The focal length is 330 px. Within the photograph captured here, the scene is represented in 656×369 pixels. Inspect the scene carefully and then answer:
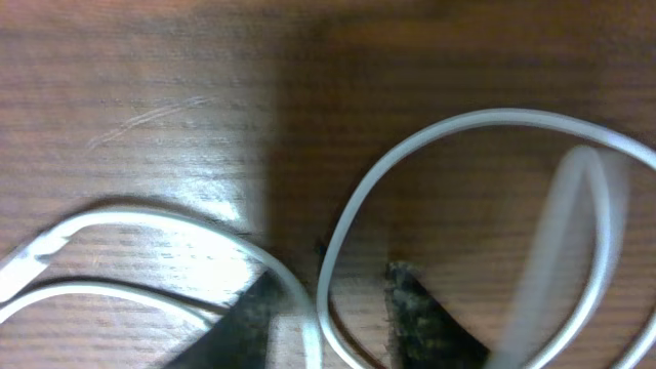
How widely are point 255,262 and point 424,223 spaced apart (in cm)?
4.8

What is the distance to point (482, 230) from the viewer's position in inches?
3.56

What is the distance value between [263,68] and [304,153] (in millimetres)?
22

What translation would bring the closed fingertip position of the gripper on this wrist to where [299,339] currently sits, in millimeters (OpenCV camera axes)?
(-8, 14, 8)

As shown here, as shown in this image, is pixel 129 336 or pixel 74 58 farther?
pixel 129 336

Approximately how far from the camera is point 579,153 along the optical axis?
3.26 inches

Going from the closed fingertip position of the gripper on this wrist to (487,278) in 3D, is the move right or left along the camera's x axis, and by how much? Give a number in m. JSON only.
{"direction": "right", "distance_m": 0.047}

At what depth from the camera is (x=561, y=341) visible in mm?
104

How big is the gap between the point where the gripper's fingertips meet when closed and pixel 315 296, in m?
0.004

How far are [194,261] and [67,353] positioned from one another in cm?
5.6

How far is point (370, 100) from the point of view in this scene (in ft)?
0.257

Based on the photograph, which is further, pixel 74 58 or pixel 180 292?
pixel 180 292

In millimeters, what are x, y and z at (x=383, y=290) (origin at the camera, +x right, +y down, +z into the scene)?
(17, 31, 97)

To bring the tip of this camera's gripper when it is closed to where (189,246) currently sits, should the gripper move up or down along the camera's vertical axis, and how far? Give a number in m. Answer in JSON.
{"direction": "up", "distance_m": 0.017}

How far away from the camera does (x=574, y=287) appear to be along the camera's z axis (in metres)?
0.097

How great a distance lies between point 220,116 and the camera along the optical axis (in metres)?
0.079

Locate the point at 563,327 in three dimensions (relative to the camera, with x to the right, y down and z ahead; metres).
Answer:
(0.074, 0.045, 0.102)

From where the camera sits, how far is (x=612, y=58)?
7.5cm

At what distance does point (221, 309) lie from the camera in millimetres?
98

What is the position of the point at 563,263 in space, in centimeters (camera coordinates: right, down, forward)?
(6.8, 2.3, 9.4)

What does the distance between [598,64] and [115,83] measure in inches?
4.39

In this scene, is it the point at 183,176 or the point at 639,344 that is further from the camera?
the point at 639,344

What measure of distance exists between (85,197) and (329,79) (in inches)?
2.74

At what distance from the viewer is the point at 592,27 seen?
73 millimetres

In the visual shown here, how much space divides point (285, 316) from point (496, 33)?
0.092m
